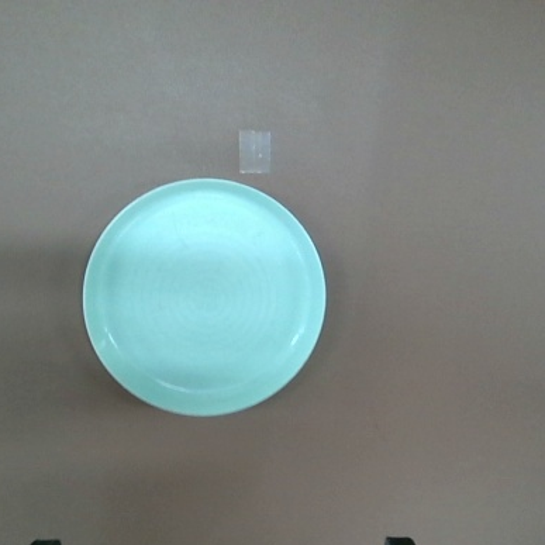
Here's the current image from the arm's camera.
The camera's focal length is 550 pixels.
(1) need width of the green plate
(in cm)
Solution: 18.5
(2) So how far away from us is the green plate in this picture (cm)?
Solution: 42.9
